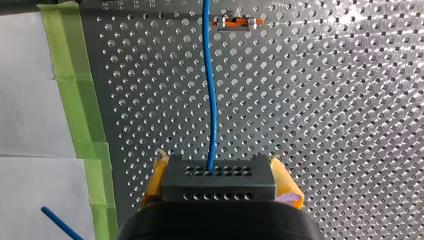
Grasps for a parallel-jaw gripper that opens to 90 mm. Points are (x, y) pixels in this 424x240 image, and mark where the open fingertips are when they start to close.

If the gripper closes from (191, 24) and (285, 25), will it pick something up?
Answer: Yes

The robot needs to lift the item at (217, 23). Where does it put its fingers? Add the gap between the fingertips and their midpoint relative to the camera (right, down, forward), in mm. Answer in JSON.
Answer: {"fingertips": [[237, 42], [239, 3]], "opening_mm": 32, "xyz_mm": [22, -92, 266]}

